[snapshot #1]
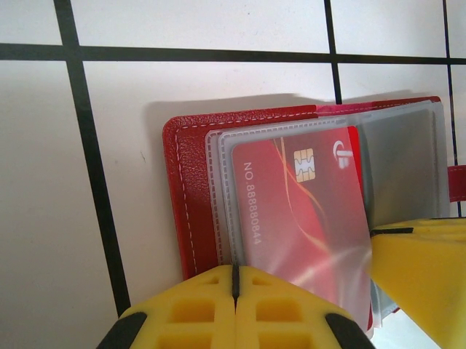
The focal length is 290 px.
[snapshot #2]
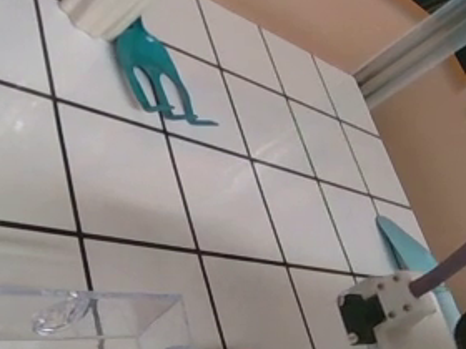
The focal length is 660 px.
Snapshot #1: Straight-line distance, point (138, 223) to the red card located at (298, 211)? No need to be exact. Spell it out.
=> Fifty-one millimetres
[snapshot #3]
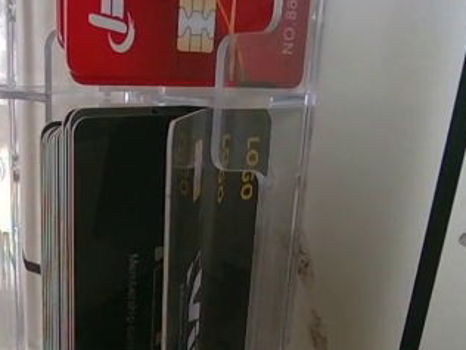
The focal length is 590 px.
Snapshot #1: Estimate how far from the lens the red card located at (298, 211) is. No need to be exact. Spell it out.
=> Ninety-five millimetres
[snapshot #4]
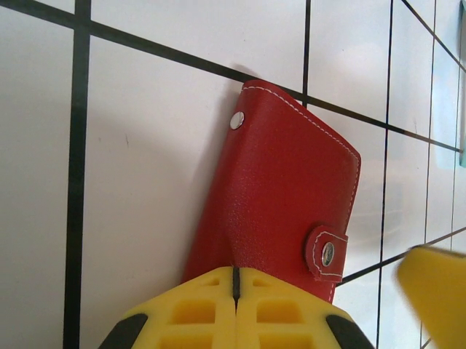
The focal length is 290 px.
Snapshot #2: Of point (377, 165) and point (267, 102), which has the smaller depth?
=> Point (267, 102)
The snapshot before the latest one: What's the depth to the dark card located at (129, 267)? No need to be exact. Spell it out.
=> One hundred thirteen millimetres
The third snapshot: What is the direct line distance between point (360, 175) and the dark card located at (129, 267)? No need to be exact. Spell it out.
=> Fifty-six millimetres
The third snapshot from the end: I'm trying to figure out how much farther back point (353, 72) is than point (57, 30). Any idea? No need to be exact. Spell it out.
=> Four hundred forty-seven millimetres
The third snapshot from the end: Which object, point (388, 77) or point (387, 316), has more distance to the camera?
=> Point (388, 77)
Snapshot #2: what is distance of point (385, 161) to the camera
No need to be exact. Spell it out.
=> Eight hundred two millimetres
